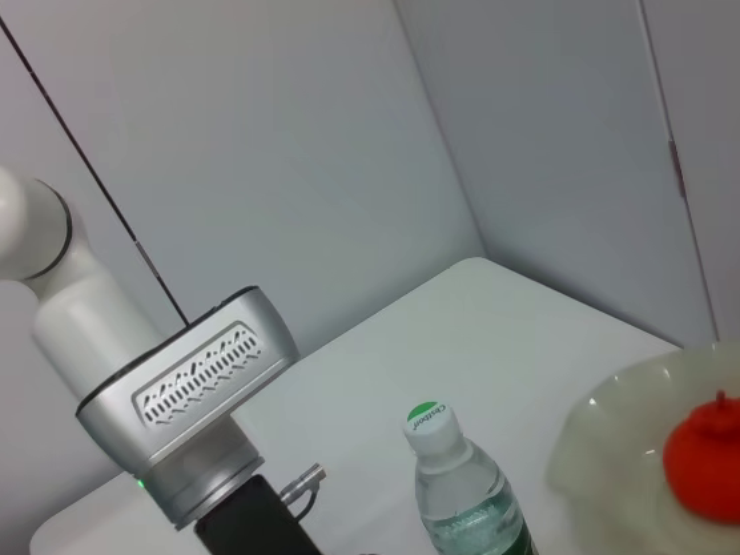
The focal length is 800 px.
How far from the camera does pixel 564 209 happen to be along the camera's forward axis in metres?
0.770

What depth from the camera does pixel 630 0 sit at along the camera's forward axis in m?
0.540

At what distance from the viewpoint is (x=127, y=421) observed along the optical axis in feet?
1.313

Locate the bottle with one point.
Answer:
[471, 519]

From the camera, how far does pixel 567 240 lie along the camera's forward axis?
79.7cm

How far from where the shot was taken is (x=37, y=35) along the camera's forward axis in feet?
2.467

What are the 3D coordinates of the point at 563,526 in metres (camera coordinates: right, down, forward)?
(0.142, 0.183, 0.592)

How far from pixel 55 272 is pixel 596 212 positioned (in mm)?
468

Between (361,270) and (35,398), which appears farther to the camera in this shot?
(361,270)

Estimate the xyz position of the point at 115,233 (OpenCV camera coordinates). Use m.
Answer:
(-0.262, -0.045, 0.834)

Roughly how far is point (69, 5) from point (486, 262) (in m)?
0.522

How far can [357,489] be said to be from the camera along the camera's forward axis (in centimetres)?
71.3

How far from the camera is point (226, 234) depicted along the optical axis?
2.893ft

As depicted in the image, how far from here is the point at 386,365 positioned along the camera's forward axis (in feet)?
2.836

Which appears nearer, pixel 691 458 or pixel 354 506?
pixel 691 458

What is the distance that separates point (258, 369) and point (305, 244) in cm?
51.2

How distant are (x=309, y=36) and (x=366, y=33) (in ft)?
0.213

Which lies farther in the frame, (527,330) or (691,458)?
(527,330)
